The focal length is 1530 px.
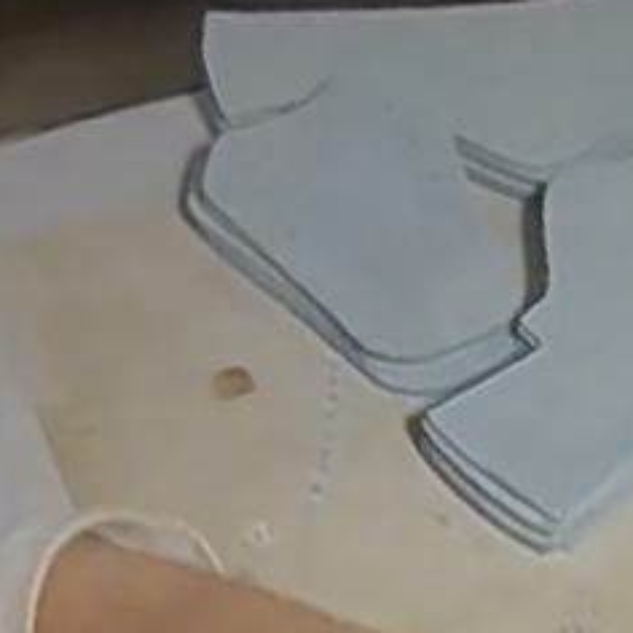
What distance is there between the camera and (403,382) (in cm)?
49.1

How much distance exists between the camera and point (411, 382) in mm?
491

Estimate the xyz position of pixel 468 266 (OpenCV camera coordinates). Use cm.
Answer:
(5.1, -1.7, 51.0)

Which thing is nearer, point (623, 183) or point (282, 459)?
point (282, 459)

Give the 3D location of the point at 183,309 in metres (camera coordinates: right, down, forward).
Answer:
(-0.044, -0.002, 0.517)

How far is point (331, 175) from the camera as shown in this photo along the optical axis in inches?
21.11

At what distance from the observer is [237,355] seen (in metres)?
0.503

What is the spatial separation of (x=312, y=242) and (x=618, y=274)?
105mm

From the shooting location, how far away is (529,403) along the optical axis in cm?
47.1

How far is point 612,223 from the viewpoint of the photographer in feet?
1.733

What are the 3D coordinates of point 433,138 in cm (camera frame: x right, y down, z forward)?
(4.2, -6.4, 54.5)

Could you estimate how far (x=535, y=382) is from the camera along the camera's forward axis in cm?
47.8

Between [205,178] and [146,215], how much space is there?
27mm

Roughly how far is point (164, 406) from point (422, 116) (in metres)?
0.145

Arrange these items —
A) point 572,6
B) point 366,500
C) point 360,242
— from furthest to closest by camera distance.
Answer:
point 572,6, point 360,242, point 366,500

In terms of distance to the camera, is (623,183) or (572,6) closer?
(623,183)

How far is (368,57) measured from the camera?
22.14 inches

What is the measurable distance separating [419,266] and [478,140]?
65 mm

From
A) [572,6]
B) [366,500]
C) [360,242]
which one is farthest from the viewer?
[572,6]

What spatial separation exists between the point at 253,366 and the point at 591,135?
0.154 m

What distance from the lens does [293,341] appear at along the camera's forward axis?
1.659ft

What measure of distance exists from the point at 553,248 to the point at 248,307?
0.106m

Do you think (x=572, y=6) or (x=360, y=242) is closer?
(x=360, y=242)
